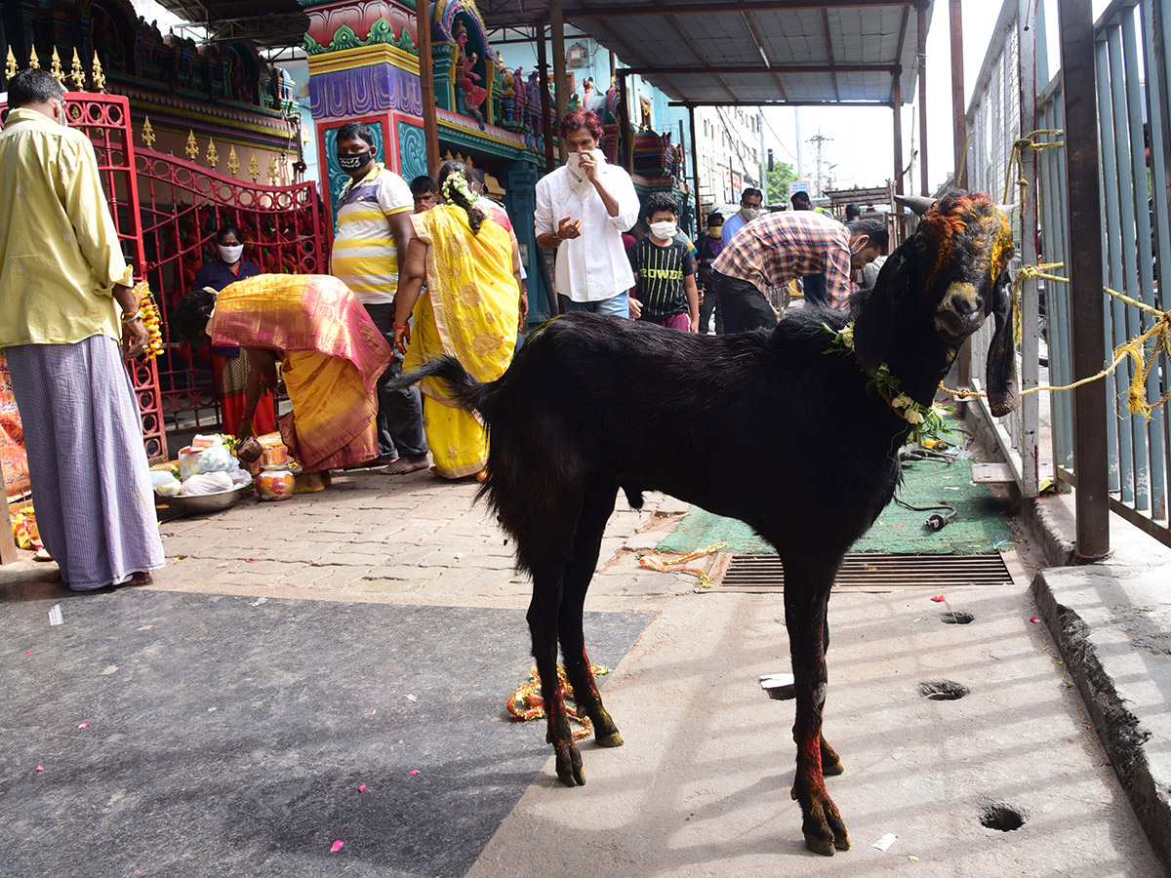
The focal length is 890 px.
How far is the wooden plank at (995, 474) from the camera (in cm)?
488.7
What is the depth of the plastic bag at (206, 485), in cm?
599.6
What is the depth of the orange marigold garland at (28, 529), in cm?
527.3
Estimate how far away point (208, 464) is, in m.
6.11
